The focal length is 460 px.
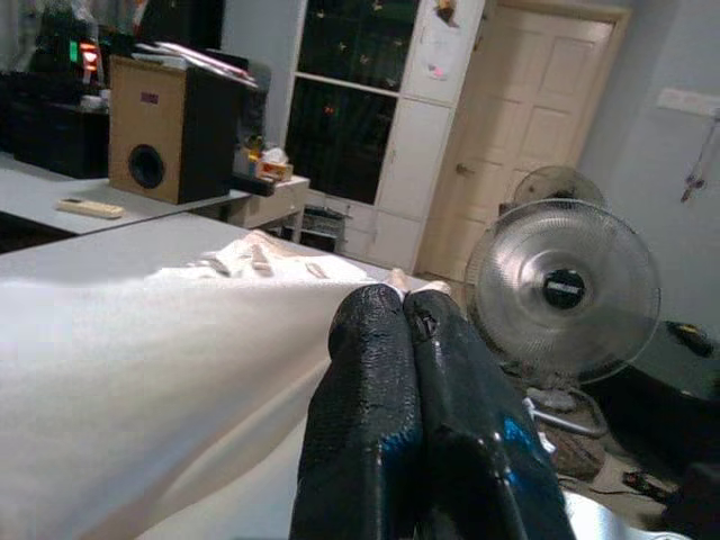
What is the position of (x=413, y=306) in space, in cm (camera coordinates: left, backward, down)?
(-0.9, -8.5, 0.7)

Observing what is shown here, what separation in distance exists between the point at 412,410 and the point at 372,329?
0.016 meters

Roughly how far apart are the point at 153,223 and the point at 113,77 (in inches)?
14.28

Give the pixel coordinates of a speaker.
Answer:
(170, 145)

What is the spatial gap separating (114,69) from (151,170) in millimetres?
230

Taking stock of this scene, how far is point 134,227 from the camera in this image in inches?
36.87

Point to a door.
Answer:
(529, 135)

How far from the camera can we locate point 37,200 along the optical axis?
95.2cm

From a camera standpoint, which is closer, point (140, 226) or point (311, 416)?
point (311, 416)

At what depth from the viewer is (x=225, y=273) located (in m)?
0.801

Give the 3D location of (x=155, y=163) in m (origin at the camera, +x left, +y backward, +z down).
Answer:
(0.499, -1.095, -0.255)

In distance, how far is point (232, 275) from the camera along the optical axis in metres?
0.789

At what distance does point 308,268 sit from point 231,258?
0.140 m

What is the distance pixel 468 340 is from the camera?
0.246 ft

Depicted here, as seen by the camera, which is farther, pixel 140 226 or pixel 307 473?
pixel 140 226

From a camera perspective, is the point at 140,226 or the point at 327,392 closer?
the point at 327,392

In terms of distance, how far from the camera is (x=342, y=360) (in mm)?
69

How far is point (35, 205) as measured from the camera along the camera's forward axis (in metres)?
0.930

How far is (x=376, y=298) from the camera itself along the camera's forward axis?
0.085m

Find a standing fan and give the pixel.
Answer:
[563,290]
